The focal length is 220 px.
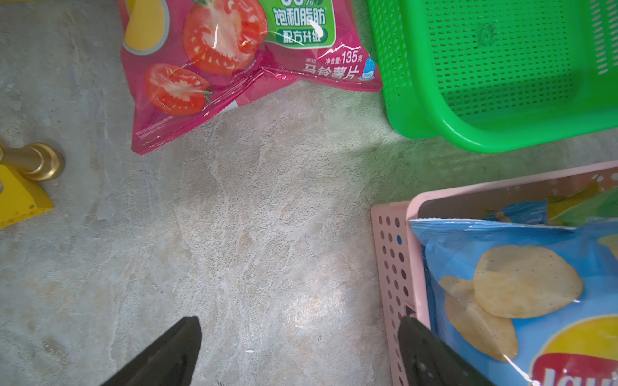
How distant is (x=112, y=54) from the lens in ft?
0.65

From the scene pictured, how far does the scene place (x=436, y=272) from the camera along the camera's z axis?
0.15 meters

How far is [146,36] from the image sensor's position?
13.4 cm

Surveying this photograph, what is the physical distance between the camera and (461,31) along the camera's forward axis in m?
0.27

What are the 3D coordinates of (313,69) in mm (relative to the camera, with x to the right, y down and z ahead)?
(9, -95, 166)

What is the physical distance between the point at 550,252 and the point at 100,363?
1.188 feet

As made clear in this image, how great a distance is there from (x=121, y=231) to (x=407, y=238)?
0.25m

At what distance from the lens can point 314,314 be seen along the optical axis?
0.23 meters

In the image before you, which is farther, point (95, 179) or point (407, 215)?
point (95, 179)

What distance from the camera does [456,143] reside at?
0.15 m

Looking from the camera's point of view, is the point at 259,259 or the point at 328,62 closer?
the point at 328,62

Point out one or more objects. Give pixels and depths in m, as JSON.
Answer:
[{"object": "marbled table", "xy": [267, 217], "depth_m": 0.224}]

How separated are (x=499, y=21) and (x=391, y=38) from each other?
0.19 meters

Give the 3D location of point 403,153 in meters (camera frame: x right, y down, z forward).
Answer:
(0.119, -0.052, 0.252)

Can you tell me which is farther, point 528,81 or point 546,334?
point 528,81

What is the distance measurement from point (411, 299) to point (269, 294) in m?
0.13

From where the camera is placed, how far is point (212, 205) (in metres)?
0.21

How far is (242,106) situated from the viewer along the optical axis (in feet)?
0.72
